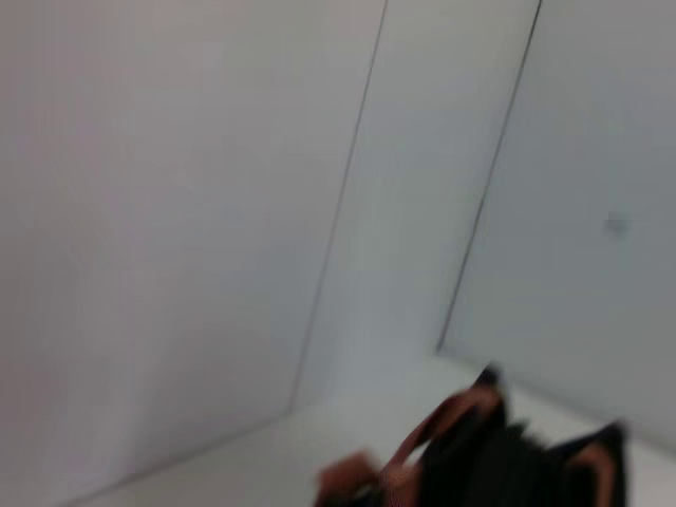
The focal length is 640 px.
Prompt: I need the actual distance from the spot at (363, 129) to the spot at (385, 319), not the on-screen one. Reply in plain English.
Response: Around 29.9 centimetres.

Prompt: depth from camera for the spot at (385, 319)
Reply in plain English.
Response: About 86.7 centimetres from the camera.

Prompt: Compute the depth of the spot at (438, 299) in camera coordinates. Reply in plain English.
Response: Around 99.9 centimetres.

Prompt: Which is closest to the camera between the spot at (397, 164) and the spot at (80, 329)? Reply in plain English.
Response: That's the spot at (80, 329).

